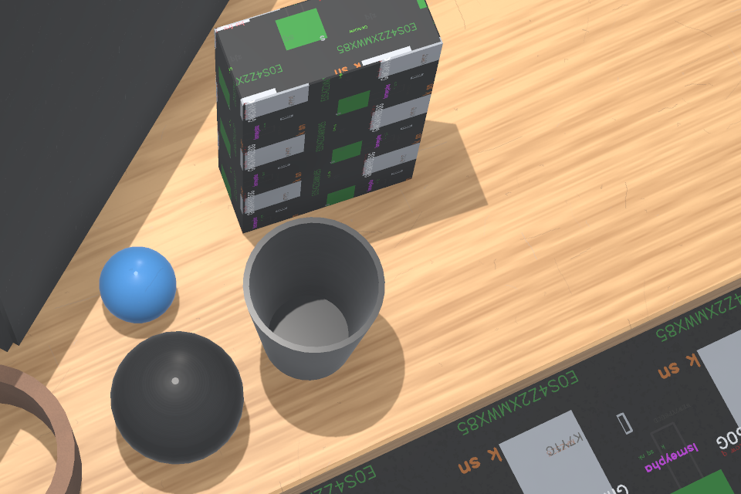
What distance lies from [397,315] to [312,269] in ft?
0.200

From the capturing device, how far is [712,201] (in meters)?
1.103

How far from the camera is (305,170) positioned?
1.022 m

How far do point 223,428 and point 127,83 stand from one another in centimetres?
17.7

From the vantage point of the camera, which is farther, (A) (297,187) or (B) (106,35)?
(A) (297,187)

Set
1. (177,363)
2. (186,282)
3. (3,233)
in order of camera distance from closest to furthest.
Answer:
(3,233)
(177,363)
(186,282)

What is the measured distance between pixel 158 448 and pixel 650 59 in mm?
355

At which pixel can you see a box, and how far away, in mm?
(321, 103), 941 mm

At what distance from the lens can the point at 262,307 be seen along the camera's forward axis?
3.375ft

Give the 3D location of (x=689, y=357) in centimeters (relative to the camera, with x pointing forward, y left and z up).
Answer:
(176.0, -27.7, -9.6)

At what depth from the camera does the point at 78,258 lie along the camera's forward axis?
3.513 ft

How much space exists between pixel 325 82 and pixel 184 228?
0.623ft

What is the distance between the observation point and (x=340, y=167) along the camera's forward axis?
1036mm

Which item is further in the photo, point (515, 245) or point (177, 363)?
point (515, 245)

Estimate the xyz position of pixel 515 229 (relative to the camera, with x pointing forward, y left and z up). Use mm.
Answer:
(1091, -78, 9)

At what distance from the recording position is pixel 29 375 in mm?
1000

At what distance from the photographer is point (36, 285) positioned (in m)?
1.028

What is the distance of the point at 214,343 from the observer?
1013 millimetres
